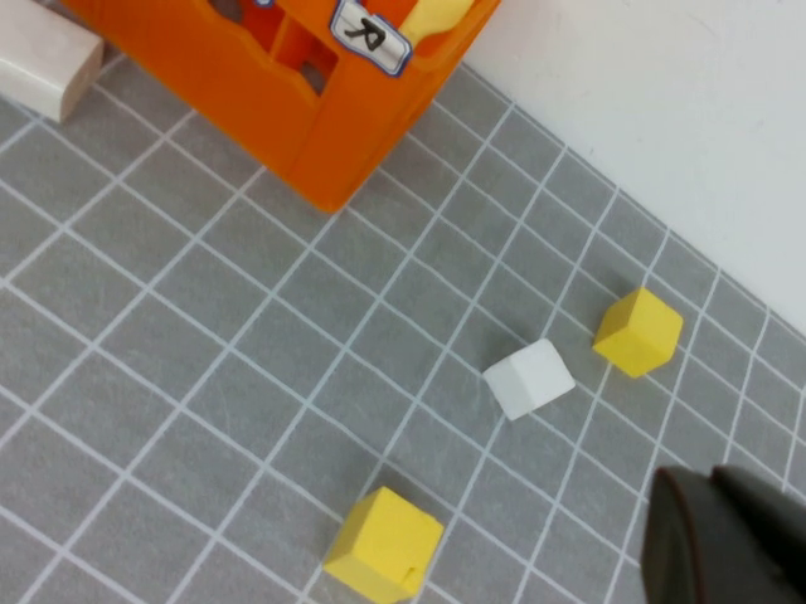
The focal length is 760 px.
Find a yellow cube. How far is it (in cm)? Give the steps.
Position in the image: (384, 548)
Edges: (345, 522), (424, 573)
Apparent size = sqrt((424 - 345)^2 + (573 - 522)^2) = 94 px
Actual size: about 4.4 cm
Distance = focal length * actual size / apparent size = 760 * 4.4 / 94 = 35.6 cm
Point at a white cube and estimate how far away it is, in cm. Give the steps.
Position in the image: (530, 378)
Edges: (496, 397), (561, 361)
Apparent size = sqrt((561 - 496)^2 + (397 - 361)^2) = 74 px
Actual size: about 4.2 cm
Distance = focal length * actual size / apparent size = 760 * 4.2 / 74 = 43.1 cm
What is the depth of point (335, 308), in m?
0.417
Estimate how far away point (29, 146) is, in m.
0.379
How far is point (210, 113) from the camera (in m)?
0.425
